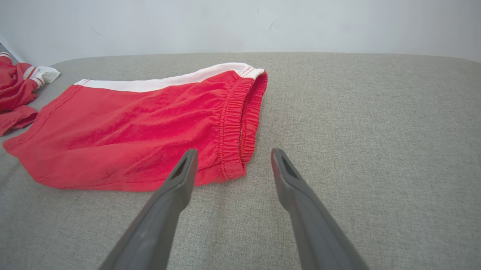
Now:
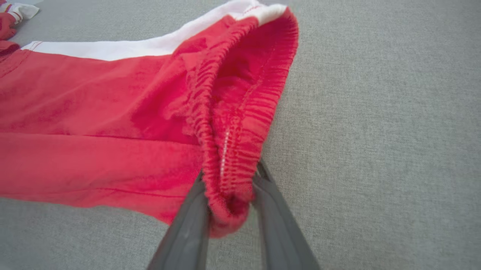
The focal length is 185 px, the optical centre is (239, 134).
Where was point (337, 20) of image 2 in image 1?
[324, 105]
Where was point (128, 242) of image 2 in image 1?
out of view
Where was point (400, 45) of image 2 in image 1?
[381, 132]
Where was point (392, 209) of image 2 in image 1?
out of view
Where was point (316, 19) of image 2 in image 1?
[306, 104]
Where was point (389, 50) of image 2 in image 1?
[372, 137]
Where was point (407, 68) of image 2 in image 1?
[389, 157]
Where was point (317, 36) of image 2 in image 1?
[307, 122]
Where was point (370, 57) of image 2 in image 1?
[355, 145]
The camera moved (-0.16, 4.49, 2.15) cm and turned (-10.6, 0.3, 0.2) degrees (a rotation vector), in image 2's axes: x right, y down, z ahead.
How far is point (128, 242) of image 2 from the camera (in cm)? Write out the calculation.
Match in image 1: out of view, so can't triangulate
Depth by eye ≈ 12.3 cm
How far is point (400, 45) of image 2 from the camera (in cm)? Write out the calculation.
Match in image 1: (381, 132)
Lens distortion: too large to triangulate
Depth by eye ≈ 16.4 cm
